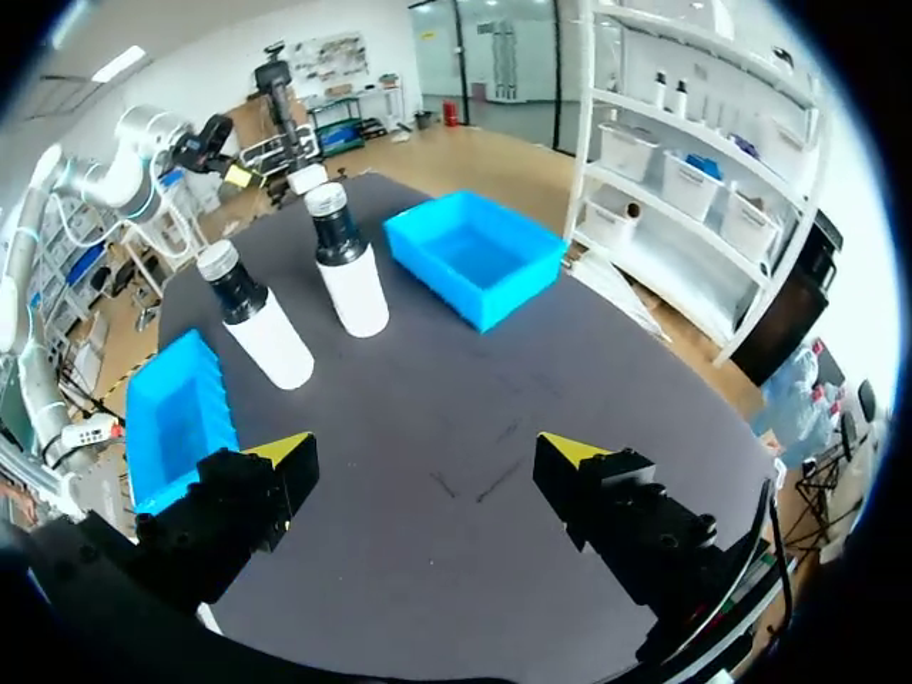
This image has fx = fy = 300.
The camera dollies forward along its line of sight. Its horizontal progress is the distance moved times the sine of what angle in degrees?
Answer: 36
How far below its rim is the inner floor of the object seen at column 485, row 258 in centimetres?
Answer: 7.0
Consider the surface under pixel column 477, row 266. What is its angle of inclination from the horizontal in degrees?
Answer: 1
